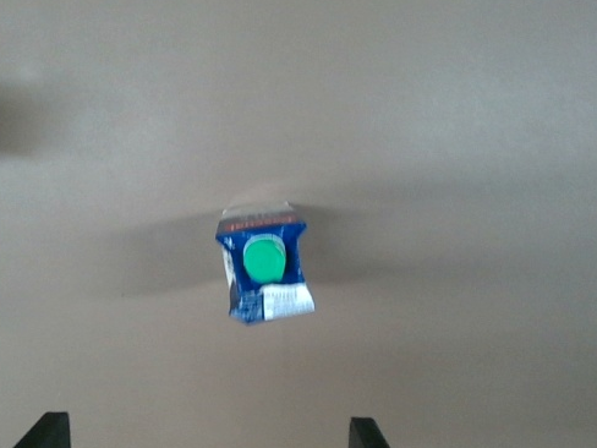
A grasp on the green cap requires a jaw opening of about 3.1 centimetres.
